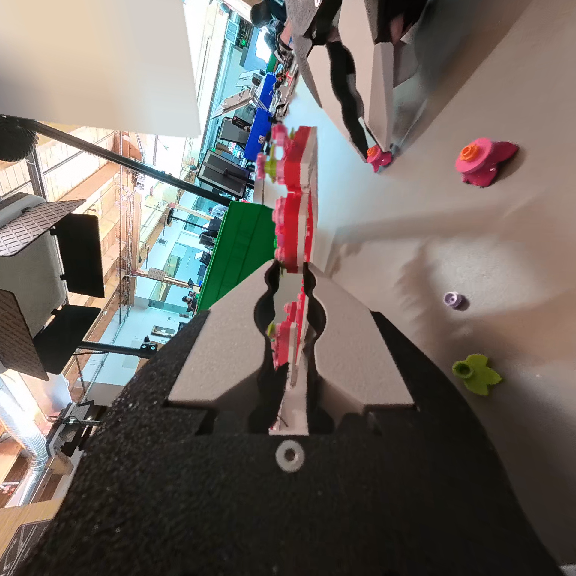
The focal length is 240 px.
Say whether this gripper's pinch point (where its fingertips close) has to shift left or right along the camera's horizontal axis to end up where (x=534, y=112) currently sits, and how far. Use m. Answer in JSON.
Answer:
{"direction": "right", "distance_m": 0.111}

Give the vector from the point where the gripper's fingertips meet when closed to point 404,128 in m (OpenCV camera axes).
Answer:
(0.093, -0.113, 0.041)

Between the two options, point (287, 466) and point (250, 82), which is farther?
point (250, 82)

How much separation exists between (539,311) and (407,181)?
0.394ft

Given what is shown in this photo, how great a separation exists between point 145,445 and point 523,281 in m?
0.14

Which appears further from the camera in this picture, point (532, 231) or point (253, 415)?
point (253, 415)

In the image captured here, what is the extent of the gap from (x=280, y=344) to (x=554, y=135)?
0.16 m

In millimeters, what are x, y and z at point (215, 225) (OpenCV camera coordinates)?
(-1476, -1269, 4903)

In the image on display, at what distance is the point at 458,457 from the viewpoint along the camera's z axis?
5.3 centimetres

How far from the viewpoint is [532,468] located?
8.0 centimetres

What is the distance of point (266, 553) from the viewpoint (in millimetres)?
38

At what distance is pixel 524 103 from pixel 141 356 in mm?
711

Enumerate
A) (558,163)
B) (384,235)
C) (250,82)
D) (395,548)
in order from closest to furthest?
(395,548) → (558,163) → (384,235) → (250,82)

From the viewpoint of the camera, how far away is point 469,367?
100mm

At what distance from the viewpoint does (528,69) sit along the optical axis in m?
0.12

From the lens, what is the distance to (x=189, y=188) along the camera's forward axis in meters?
1.38

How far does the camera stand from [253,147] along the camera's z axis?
5.063 feet

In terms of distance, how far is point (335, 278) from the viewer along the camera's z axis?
22.9cm

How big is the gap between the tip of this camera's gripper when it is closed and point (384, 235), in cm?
8.1

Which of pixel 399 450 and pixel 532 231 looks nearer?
pixel 399 450

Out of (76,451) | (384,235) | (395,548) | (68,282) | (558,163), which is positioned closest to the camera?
(395,548)

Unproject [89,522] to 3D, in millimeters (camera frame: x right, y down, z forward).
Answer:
(-35, 41, 43)

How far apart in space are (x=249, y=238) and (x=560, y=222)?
377 millimetres

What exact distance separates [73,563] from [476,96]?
0.761ft

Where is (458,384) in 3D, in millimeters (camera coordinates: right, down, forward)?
(75, 42, 107)

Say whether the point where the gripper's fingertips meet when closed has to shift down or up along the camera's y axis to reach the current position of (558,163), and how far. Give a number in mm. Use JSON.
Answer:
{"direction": "up", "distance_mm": 34}

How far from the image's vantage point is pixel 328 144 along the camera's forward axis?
349mm
